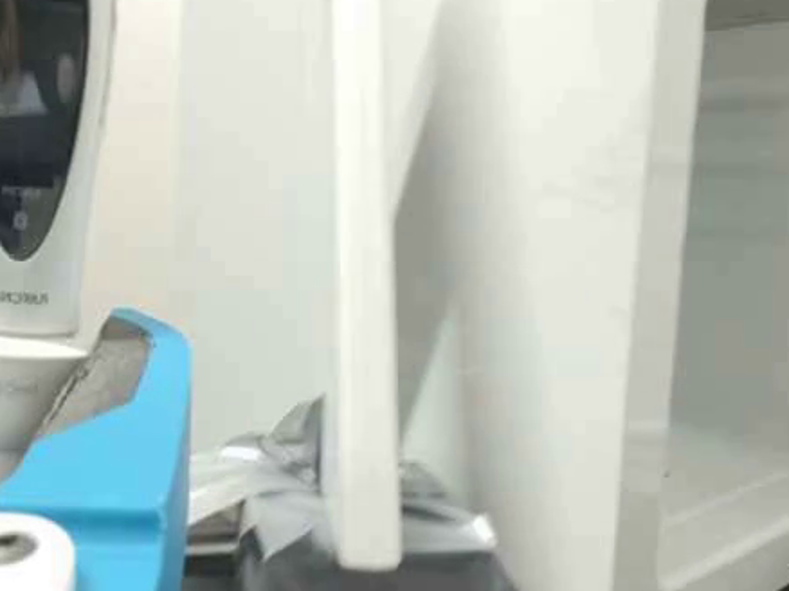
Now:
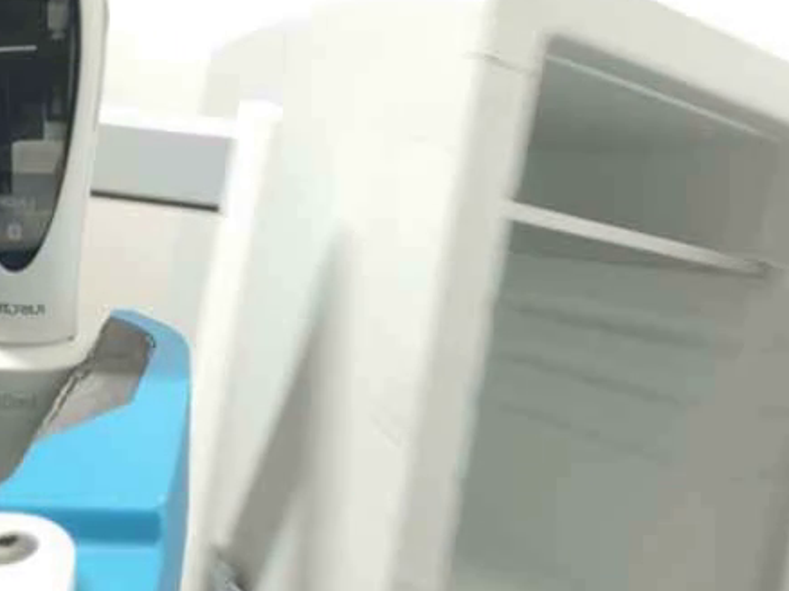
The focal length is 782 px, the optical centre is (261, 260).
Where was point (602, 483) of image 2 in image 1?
[701, 284]
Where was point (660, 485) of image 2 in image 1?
[775, 270]
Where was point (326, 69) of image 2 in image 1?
out of view
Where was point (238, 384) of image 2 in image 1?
[317, 225]
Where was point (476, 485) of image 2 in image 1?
hidden
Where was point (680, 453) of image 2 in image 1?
out of view
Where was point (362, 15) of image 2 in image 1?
out of view
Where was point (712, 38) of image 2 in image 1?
out of view
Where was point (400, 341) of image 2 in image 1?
[598, 86]
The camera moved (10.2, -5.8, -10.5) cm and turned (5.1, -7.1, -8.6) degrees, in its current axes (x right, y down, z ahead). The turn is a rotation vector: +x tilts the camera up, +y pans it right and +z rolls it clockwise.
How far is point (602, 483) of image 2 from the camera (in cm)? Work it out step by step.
Match in image 1: (701, 284)
Lens distortion: small
Corrected for the turn = (701, 284) rotated by (-5.1, 7.1, 8.6) degrees = (829, 439)
Disparity in x = 829 − 602 = 227 px
Pixels from centre = 829 − 261 = 568 px
Depth = (focal length × move right − pixels from centre × move ahead) / disparity = (782 × 10.2 − 568 × (-10.5)) / 227 = (7976.4 − (-5964)) / 227 = 13940.4 / 227 = 61.4 cm
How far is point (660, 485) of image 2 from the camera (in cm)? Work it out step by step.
Match in image 1: (775, 270)
Lens distortion: too large to triangulate
Depth ≈ 57.9 cm
